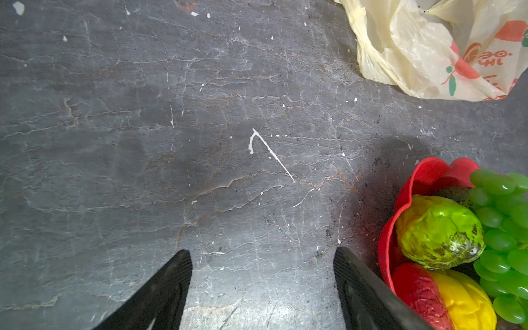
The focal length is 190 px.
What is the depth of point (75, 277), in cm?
12.8
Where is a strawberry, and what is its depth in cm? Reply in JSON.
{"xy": [414, 291], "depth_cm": 17.7}
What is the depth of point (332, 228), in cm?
20.6
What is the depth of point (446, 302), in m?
0.180
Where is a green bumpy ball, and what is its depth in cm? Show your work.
Location: (437, 234)
Opposite edges: (422, 265), (458, 204)
Apparent size = √((458 - 422)² + (265 - 204)²) = 71 px
Real size ≈ 7.2 cm
Depth = focal length · real size / apparent size = 190 · 7.2 / 71 = 19.3 cm
